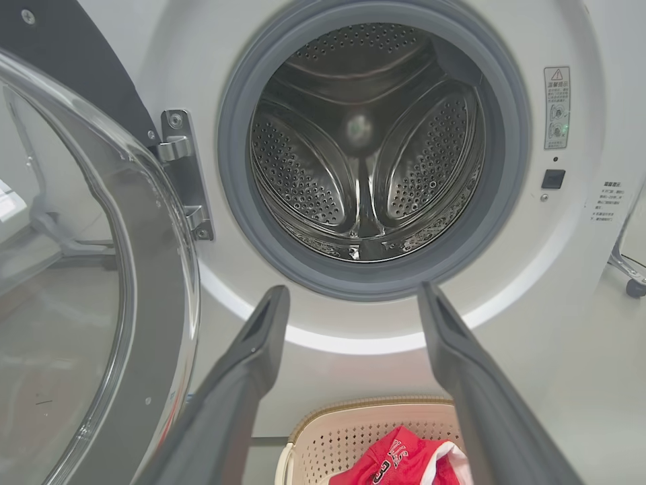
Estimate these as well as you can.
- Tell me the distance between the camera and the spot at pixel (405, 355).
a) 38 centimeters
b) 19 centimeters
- a
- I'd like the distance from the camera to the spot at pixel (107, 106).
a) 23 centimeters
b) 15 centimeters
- a
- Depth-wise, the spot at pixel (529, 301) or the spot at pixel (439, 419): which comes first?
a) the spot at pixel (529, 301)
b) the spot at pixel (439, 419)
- a
